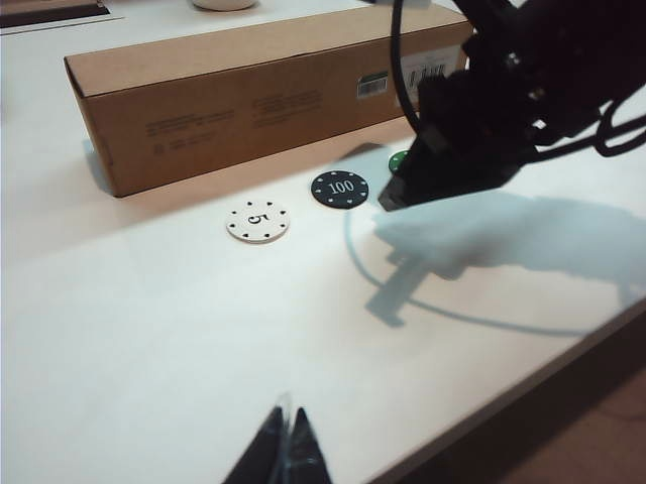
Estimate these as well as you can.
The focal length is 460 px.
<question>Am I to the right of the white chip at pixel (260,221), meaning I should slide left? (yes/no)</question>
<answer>Yes</answer>
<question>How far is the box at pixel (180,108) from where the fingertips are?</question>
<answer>About 23.4cm</answer>
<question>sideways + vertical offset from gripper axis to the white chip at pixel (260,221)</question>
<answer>3.5cm to the left, then 4.4cm down</answer>
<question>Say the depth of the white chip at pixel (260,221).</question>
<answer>About 27.7cm</answer>
